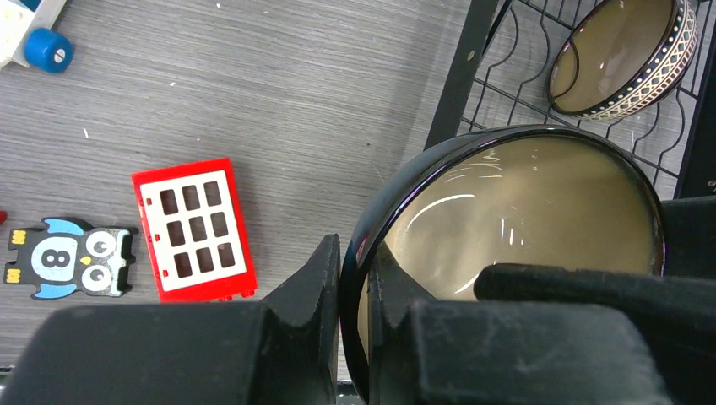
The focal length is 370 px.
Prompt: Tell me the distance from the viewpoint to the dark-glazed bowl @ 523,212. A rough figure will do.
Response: It's 6 in away.

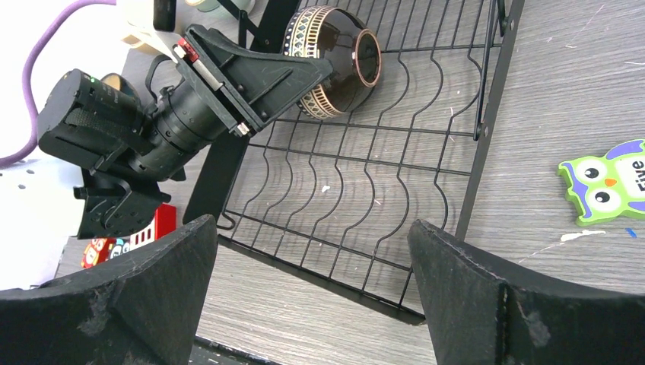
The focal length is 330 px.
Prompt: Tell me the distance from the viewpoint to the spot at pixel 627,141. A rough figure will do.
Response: It's 10 in away.

